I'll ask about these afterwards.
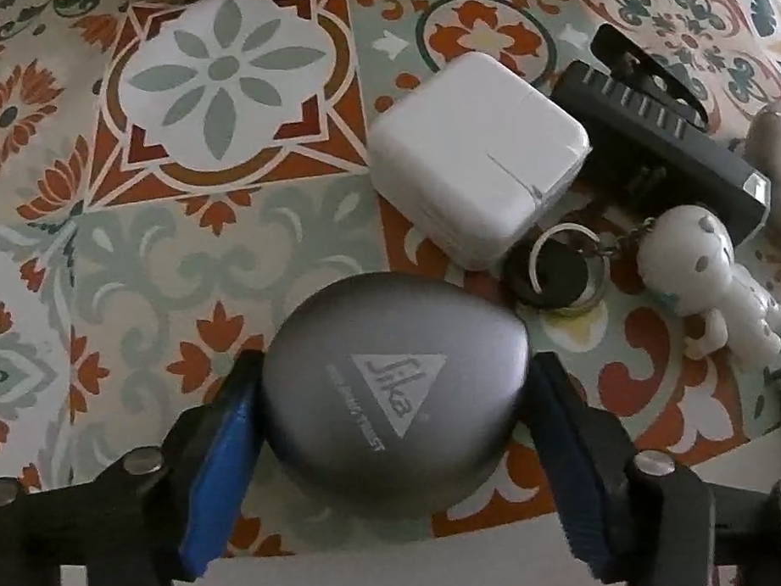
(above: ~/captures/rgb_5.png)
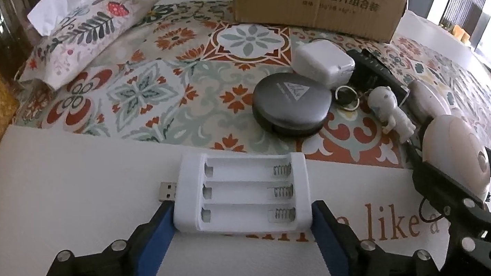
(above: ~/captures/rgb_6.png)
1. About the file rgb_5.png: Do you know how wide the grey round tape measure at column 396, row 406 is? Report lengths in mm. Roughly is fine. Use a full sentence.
The grey round tape measure at column 396, row 406 is approximately 53 millimeters in width.
